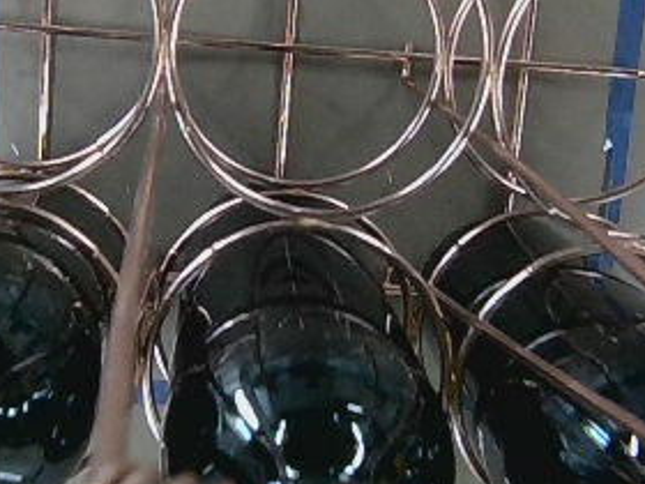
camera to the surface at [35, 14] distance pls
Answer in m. about 0.374 m
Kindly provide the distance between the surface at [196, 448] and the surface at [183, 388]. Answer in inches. about 0.8 in
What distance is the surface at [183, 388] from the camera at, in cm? about 25.4 cm
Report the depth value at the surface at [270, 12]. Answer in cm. about 38.2 cm
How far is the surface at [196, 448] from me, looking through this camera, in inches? about 9.3 in
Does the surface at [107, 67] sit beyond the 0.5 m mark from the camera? nope
